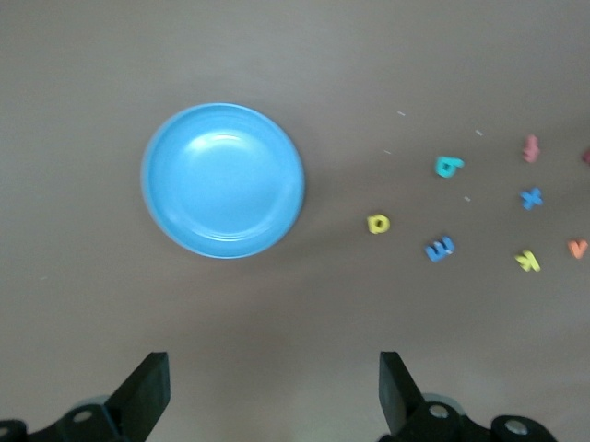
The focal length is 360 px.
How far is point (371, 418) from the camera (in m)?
0.591
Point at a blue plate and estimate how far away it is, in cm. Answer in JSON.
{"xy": [224, 181], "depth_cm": 46.4}
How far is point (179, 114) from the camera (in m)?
0.419
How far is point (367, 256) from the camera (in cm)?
50.9
